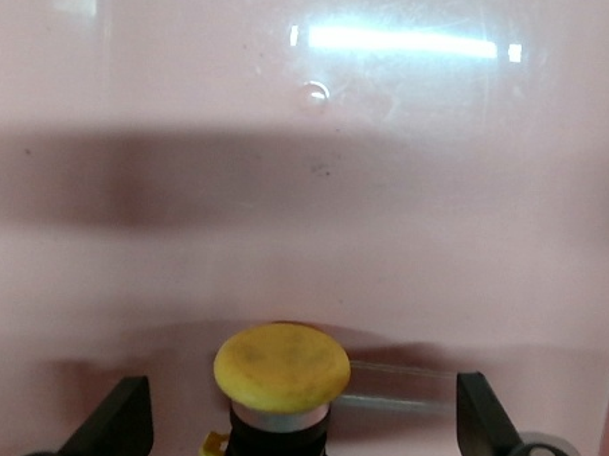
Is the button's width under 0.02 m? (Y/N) N.
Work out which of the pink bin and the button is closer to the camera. button
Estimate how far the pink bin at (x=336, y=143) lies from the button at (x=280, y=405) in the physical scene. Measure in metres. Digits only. 0.078
